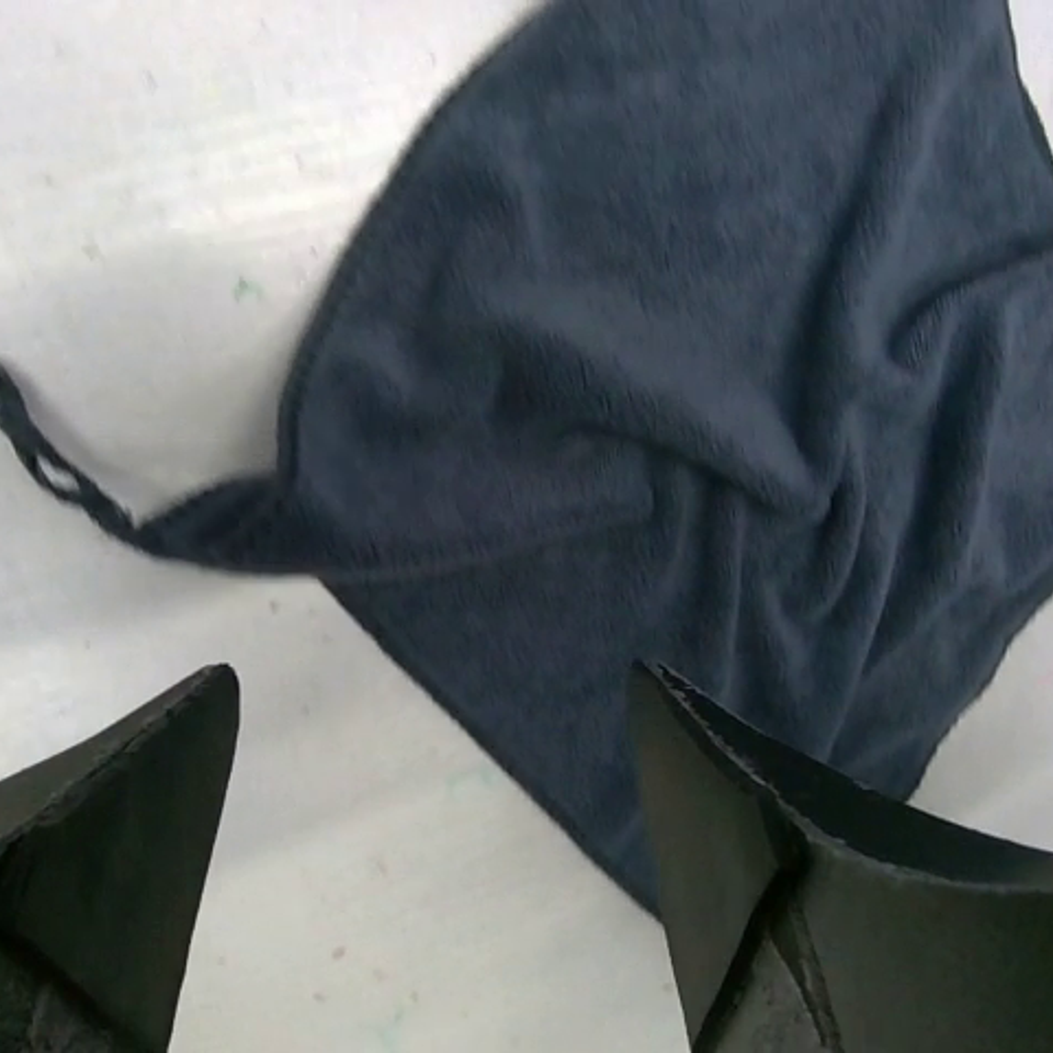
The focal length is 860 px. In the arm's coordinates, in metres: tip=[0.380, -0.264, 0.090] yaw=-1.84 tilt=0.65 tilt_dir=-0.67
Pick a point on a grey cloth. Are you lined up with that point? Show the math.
Grey cloth: at (727, 360)
Spot straight below the gripper: (362, 561)
Offset right in the picture ≈ 0.102 m
Offset up in the picture ≈ 0.049 m
Picture right, in the arm's axes = (cos(yaw), sin(yaw)) = (cos(-1.84), sin(-1.84)) = (-0.266, -0.964)
Picture up, in the arm's axes = (-sin(yaw), cos(yaw)) = (0.964, -0.266)
Move = offset right × picture right + offset up × picture up = 0.102 × (-0.266, -0.964) + 0.049 × (0.964, -0.266) = (0.020, -0.111) m
New position = tip + move = (0.380, -0.264) + (0.020, -0.111) = (0.400, -0.375) m
Distance to move = √(0.020² + (-0.111)²) = 0.113 m
Lined up (within 0.02 m)? 0.113 ≥ 0.02, so no
